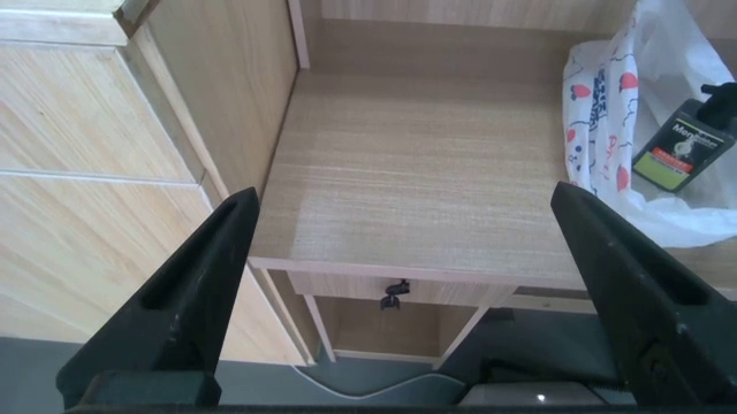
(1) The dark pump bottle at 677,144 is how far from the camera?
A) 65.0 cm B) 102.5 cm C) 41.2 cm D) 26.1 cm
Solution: C
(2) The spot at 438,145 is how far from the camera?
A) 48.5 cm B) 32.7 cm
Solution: A
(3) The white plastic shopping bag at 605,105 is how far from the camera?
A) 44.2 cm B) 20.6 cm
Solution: A
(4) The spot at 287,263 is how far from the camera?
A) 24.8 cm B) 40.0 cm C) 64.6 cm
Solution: B
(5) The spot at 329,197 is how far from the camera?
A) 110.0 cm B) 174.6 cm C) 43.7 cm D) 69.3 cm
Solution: C
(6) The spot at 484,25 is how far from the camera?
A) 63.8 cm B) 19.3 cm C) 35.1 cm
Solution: A
